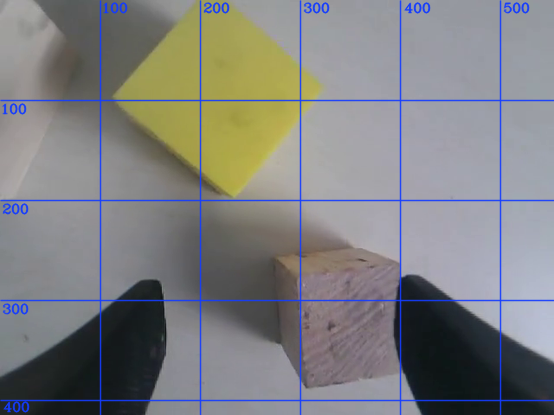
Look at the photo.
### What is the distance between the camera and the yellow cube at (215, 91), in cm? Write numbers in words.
seventeen centimetres

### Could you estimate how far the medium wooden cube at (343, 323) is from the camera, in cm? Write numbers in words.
nineteen centimetres

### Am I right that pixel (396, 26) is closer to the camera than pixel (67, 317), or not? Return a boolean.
false

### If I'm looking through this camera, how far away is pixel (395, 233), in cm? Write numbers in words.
twenty-five centimetres

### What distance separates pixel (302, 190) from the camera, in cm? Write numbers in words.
twenty-four centimetres

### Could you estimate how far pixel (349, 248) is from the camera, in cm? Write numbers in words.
twenty-four centimetres

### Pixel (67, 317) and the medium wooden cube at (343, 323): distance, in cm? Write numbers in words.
thirteen centimetres

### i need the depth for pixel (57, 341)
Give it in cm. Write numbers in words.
twenty-one centimetres

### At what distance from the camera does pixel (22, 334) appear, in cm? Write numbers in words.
twenty-one centimetres

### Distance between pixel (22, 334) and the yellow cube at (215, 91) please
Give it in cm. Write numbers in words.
fifteen centimetres

